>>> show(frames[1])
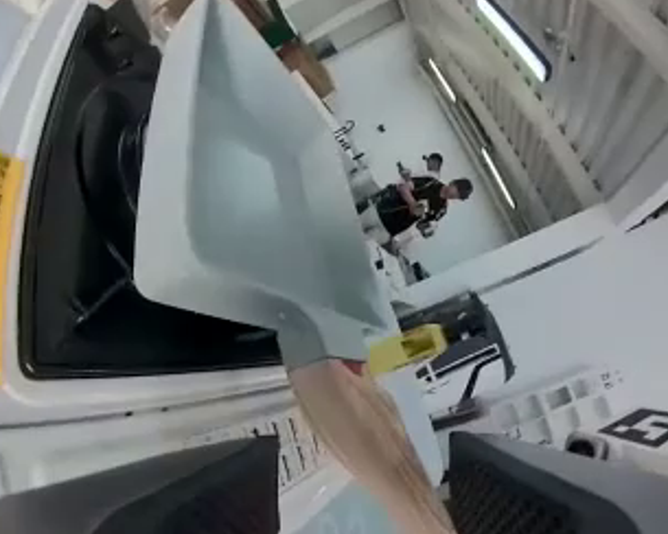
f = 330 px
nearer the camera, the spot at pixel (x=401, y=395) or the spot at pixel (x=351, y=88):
spot at pixel (x=401, y=395)
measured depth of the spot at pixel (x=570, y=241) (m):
2.4
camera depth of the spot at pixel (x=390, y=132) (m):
5.3
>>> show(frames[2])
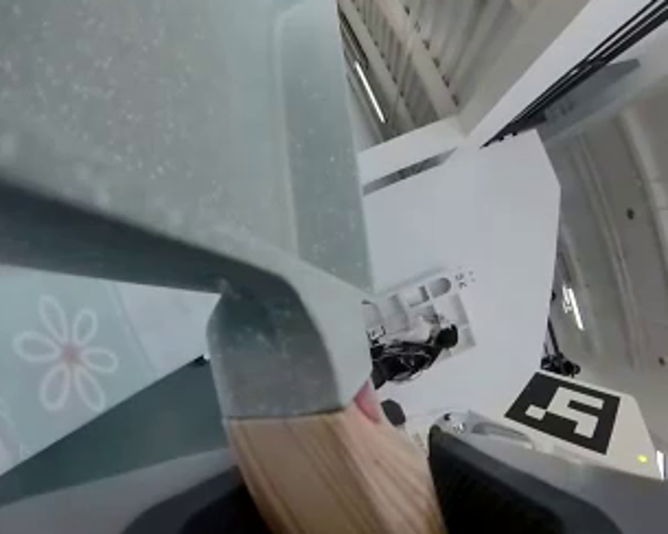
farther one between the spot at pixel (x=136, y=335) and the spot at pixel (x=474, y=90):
spot at pixel (x=474, y=90)
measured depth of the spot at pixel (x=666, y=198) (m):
3.9
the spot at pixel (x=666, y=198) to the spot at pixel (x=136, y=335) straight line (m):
6.9
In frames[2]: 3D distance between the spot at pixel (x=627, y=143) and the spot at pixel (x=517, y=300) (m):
4.0
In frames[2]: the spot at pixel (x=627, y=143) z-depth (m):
4.4
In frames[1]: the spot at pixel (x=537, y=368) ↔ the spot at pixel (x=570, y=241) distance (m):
1.4
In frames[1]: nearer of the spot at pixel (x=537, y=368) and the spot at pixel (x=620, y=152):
spot at pixel (x=620, y=152)
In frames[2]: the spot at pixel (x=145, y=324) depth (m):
0.6
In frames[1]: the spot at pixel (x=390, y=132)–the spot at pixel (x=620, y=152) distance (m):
3.7
